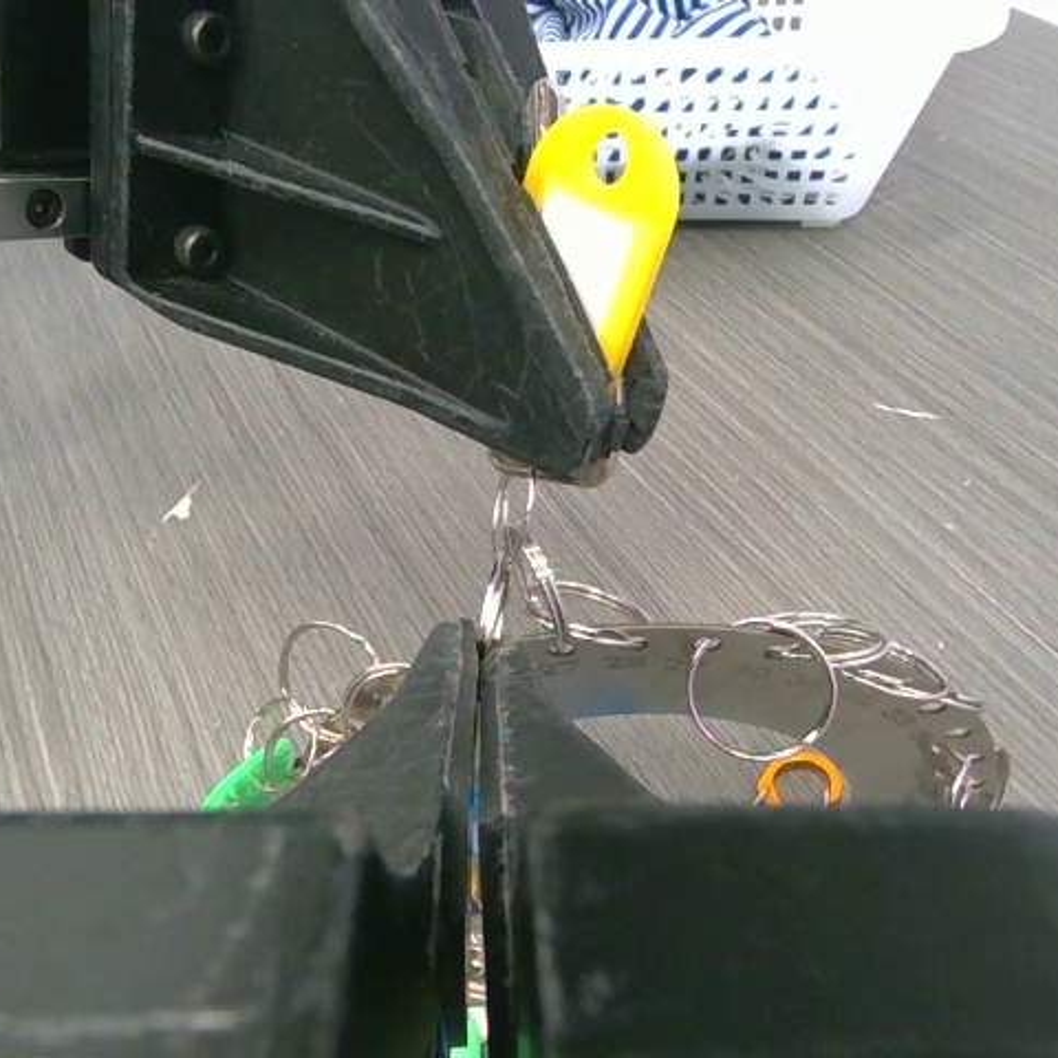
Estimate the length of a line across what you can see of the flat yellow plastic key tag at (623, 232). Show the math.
Physical size ≈ 1.6 cm
Edge pixels: (563, 260), (679, 207)
Apparent size = √((679 - 563)² + (260 - 207)²) = 128 px
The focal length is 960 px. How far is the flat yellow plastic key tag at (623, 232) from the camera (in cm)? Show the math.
Depth = focal length · physical size / apparent size = 960 · 1.6 / 128 = 12.0 cm
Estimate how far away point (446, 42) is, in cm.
12.0
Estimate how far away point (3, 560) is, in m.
0.367
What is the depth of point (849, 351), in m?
0.409
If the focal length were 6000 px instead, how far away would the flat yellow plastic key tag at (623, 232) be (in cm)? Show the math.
Depth = focal length · physical size / apparent size = 6000 · 1.6 / 128 = 75.0 cm
